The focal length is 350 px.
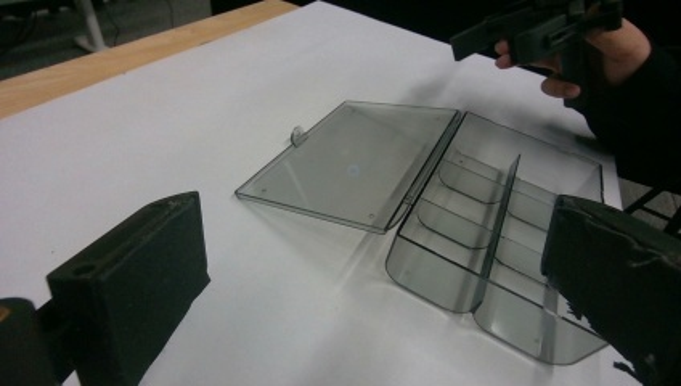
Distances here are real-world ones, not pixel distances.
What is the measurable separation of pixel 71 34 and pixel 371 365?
2132mm

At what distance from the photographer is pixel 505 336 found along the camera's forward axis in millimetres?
211

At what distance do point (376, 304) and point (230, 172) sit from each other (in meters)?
0.157

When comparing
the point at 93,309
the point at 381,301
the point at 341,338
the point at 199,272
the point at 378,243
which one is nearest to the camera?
the point at 93,309

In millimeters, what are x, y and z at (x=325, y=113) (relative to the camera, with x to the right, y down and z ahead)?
(-16, -85, 372)

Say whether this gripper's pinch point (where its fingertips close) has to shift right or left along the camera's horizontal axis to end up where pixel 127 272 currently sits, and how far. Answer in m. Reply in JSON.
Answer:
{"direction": "left", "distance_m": 0.047}

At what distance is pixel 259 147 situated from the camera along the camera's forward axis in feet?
1.034

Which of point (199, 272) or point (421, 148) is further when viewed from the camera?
point (421, 148)

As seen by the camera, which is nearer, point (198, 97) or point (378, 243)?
point (378, 243)

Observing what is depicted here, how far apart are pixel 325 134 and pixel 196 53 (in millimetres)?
209

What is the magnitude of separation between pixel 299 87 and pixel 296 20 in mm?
216

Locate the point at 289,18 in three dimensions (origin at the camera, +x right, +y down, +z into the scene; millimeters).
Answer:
(-81, -278, 552)

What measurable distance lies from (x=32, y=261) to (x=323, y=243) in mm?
178

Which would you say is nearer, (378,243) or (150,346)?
(150,346)

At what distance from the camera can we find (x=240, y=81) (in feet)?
1.291

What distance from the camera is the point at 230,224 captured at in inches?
9.81

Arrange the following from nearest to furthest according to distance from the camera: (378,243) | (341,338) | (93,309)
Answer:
(93,309), (341,338), (378,243)

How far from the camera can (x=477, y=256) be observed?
26.0 centimetres

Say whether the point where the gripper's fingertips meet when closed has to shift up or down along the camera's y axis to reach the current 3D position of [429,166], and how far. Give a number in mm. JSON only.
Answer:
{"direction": "up", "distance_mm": 27}

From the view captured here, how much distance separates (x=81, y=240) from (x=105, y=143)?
0.331 feet

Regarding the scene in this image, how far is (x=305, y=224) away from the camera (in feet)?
0.851

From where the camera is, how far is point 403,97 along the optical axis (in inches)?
16.65

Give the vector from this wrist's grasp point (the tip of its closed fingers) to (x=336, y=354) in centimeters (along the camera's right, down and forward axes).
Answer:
(-1.2, 8.3, 8.2)

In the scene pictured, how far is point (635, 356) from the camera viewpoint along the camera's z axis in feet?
0.211

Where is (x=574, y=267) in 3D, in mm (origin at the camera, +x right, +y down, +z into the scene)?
(52, 16, 77)

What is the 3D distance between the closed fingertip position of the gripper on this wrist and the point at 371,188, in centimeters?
18.5

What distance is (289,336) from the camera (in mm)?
199
